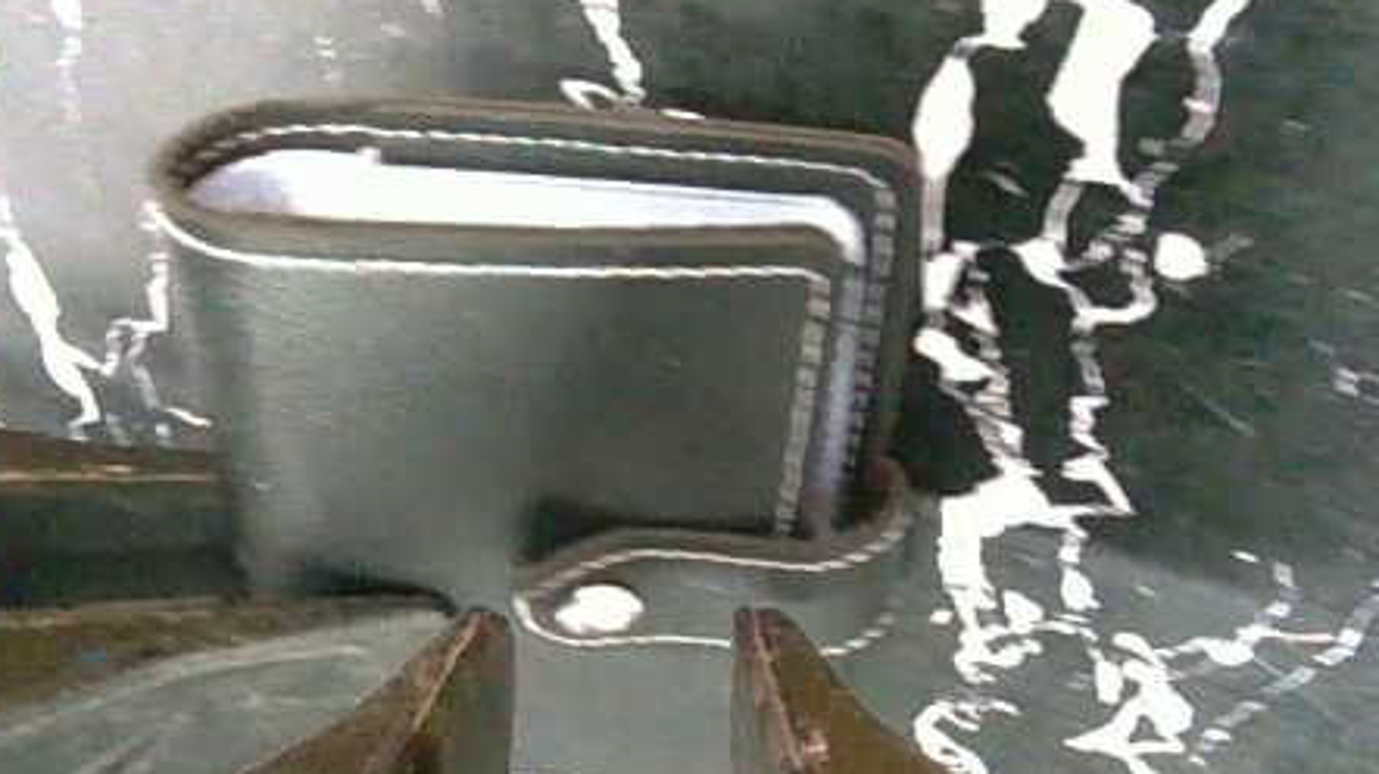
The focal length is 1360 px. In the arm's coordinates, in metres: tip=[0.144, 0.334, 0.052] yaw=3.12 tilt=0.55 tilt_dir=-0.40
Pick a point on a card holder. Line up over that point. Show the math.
Card holder: pixel (556, 401)
Going straight down, the gripper lands at: (651, 587)
Error right in the image ≈ -0.011 m
Error up in the image ≈ 0.024 m
Image right, in the arm's axes = (cos(yaw), sin(yaw)) = (cos(3.12), sin(3.12)) = (-1.000, 0.022)
Image up, in the arm's axes = (-sin(yaw), cos(yaw)) = (-0.022, -1.000)
Move = error right × image right + error up × image up = -0.011 × (-1.000, 0.022) + 0.024 × (-0.022, -1.000) = (0.010, -0.024) m
New position = tip + move = (0.144, 0.334) + (0.010, -0.024) = (0.154, 0.310) m
Distance to move = √(0.010² + (-0.024)²) = 0.026 m
Already lined up (within 0.02 m)? 0.026 ≥ 0.02, so no
